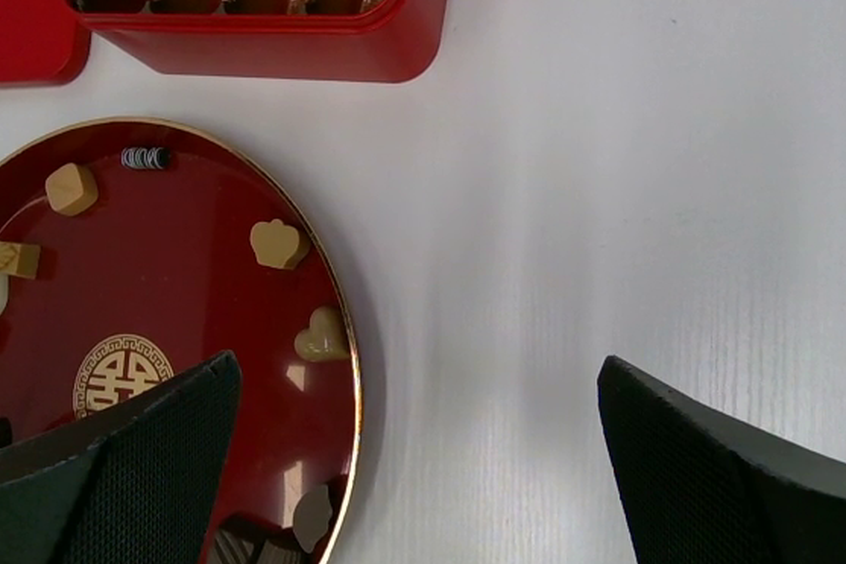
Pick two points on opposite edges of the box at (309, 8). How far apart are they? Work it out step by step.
True size: about 18.7 cm
Endpoints: (72, 8), (444, 8)
Apparent size = 444 - 72 = 372 px
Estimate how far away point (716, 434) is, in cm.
9.5
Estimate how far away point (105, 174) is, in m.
0.345
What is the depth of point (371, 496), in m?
0.291
